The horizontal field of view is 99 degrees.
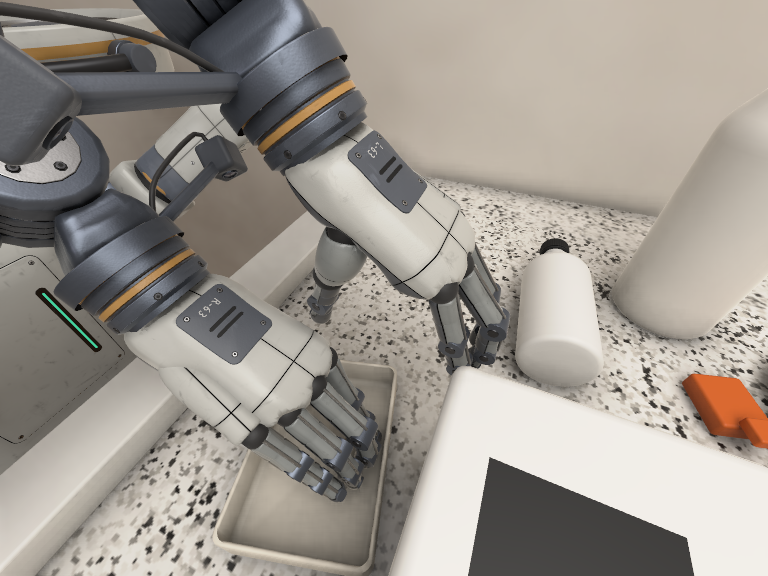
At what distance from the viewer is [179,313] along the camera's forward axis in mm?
175

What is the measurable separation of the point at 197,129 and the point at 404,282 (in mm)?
351

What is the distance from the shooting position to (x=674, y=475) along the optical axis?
133mm

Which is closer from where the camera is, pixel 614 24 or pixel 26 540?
pixel 26 540

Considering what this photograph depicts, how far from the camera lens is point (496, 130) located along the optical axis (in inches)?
20.99

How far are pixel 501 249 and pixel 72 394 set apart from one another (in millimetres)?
581

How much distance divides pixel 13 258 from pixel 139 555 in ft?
1.014

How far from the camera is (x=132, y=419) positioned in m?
0.253

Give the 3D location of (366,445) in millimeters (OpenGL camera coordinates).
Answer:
(-11, -100, -209)

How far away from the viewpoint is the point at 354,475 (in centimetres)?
21.7

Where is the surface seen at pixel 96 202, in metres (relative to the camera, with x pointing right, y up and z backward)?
(-0.139, 0.041, -0.159)

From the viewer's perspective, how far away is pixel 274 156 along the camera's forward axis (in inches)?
6.04

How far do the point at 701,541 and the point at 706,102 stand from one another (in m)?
0.534

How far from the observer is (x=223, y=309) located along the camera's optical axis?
18.6 cm

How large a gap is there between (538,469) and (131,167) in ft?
1.665

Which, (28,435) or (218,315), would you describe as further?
(28,435)

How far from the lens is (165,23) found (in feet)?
0.420

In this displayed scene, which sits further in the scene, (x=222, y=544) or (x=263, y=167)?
(x=263, y=167)

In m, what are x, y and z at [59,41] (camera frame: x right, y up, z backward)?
(-0.370, 0.281, -0.375)

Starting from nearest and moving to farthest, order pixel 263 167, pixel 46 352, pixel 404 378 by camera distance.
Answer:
pixel 404 378
pixel 46 352
pixel 263 167

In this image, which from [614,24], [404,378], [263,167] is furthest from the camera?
[263,167]

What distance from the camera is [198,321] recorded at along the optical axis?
17.7cm

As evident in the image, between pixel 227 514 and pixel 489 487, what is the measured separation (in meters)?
0.178
